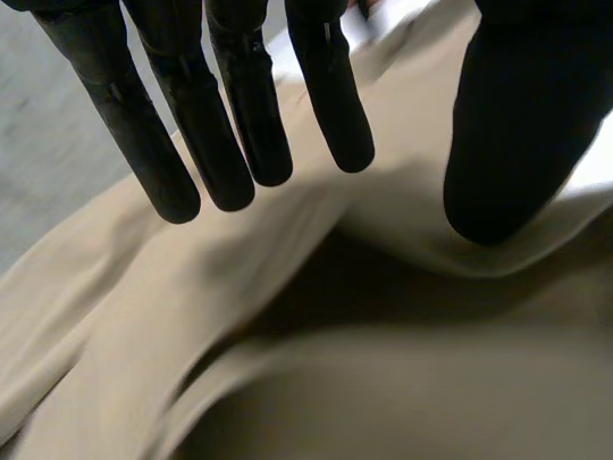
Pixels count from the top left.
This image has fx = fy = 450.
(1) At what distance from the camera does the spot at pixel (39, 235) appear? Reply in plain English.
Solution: Roughly 65 centimetres from the viewpoint.
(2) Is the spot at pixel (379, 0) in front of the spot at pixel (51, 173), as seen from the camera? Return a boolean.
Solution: true
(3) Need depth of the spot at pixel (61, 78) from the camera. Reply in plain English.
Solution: 66 centimetres from the camera.
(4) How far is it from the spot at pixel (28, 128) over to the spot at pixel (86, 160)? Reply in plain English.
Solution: My estimate is 9 centimetres.
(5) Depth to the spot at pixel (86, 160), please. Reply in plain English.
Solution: It's roughly 69 centimetres from the lens.
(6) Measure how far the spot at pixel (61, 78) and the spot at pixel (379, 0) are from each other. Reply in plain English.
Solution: Roughly 47 centimetres in a straight line.
